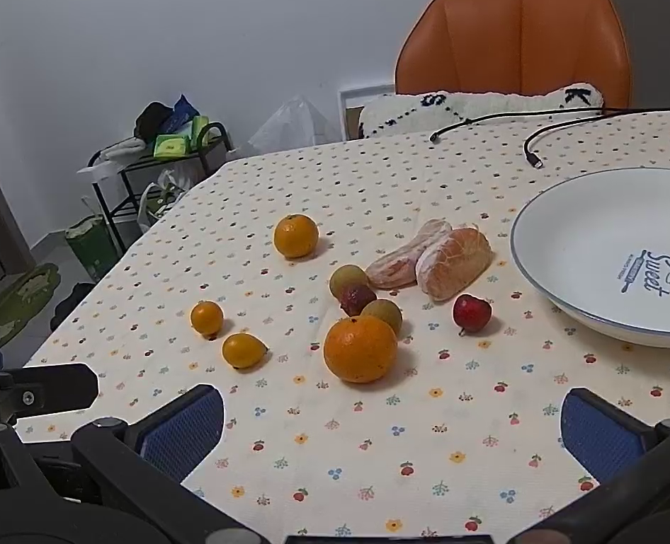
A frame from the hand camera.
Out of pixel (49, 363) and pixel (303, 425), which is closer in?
Pixel (303, 425).

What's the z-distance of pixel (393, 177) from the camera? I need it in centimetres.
The camera is 56.6 centimetres from pixel (393, 177).

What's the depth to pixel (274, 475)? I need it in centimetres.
27.3 centimetres, roughly.

